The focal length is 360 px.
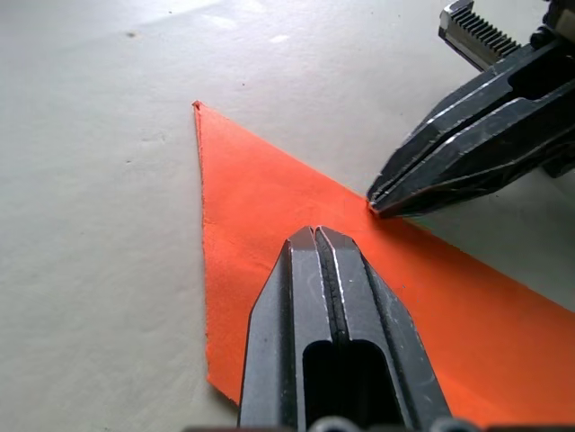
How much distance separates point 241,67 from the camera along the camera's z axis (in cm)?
15.8

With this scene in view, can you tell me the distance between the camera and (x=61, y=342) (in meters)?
0.083

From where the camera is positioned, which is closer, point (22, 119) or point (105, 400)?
point (105, 400)

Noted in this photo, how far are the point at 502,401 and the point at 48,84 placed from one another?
0.182 meters

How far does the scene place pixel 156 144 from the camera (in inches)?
4.87

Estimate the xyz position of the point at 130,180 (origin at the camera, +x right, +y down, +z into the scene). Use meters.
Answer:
(-0.050, -0.011, 0.114)

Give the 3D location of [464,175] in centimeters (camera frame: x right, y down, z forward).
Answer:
(5.0, -1.1, 9.9)

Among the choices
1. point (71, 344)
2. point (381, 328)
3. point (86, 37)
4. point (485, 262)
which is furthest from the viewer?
point (86, 37)

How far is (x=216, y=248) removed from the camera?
0.328 feet

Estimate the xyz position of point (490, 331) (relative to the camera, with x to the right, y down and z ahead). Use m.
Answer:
(0.055, 0.032, 0.095)

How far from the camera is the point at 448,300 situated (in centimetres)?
9.9

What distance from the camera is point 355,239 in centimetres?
10.7

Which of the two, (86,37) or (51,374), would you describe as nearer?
(51,374)

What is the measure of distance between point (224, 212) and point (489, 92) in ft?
0.286

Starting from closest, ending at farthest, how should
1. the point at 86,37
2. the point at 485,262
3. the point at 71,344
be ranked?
the point at 71,344 → the point at 485,262 → the point at 86,37

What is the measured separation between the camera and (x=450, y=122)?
4.11 inches

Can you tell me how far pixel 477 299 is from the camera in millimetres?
100

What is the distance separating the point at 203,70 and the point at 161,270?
0.316 ft

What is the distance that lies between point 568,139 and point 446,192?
0.114 ft

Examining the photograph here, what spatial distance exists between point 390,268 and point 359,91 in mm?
88

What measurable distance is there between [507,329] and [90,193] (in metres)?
0.128

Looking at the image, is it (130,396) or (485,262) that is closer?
(130,396)

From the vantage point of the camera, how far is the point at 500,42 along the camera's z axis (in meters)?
0.124
